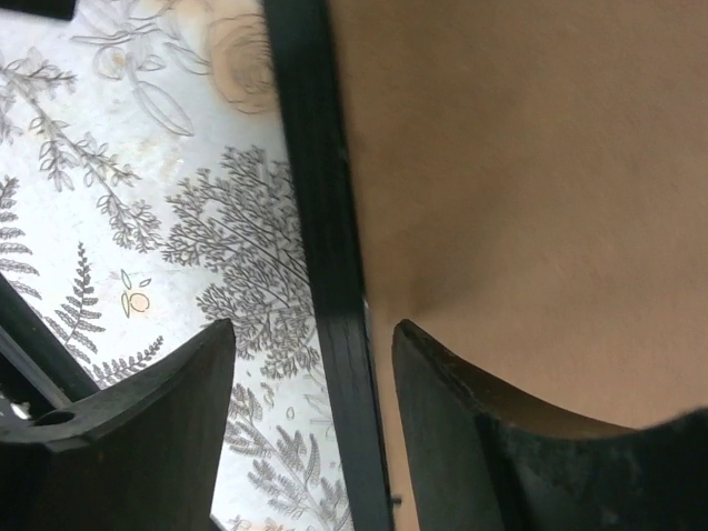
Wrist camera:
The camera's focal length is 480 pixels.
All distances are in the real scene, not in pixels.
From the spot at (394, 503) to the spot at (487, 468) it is 147 millimeters.
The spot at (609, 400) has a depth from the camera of 175 millimeters.
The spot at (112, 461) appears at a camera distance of 60 millimeters.
